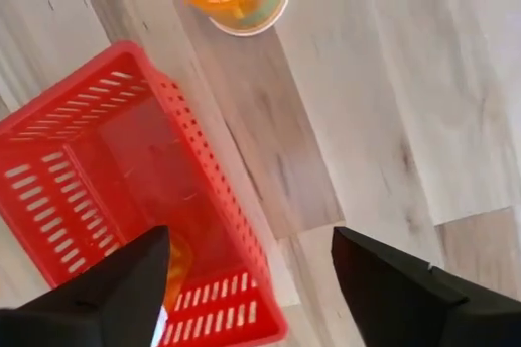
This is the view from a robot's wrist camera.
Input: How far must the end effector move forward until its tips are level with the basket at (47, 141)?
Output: 0.093 metres
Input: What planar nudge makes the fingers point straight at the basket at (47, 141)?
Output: Left: 0.115 metres, up: 0.010 metres
